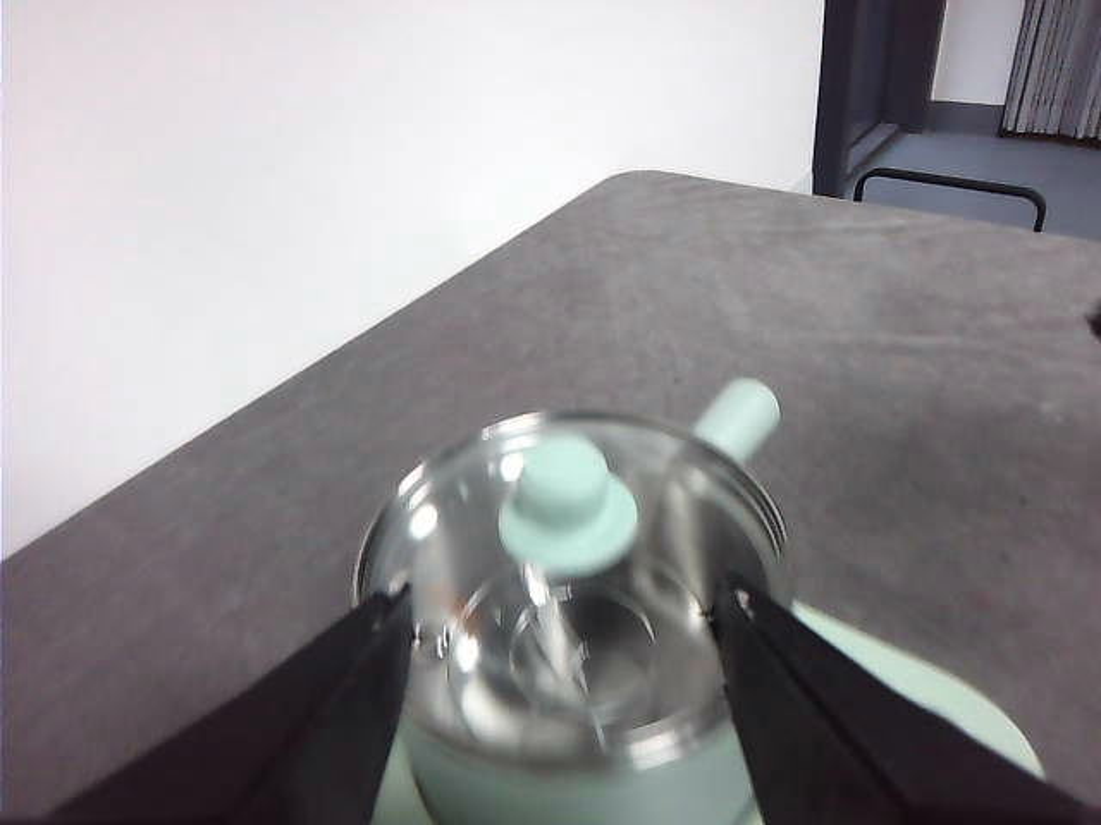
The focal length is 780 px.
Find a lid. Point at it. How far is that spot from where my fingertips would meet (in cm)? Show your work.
Where the fingertips would meet: at (569, 600), depth ≈ 12.3 cm
Lid: at (563, 545), depth ≈ 26.4 cm
Forward = object depth - fingertip depth = 26.4 - 12.3 = 14.1 cm
Right of the fingertips ≈ -0.1 cm
Down from the fingertips ≈ 1.5 cm
Total distance = √(forward² + right² + down²) = √(14.1² + (-0.1)² + 1.5²) = 14.2 cm
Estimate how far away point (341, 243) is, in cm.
67.1
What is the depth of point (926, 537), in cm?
46.6
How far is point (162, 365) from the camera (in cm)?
57.7
